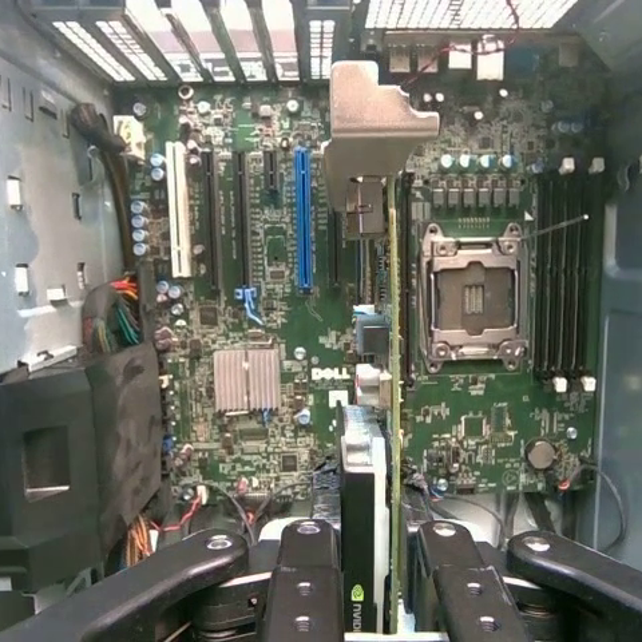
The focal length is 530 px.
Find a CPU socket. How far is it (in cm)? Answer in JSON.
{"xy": [471, 277], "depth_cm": 36.0}
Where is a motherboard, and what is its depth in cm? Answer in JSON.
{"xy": [276, 308], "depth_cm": 36.0}
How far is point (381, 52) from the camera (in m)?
0.33
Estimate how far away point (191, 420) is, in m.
0.37
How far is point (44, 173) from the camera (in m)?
0.26
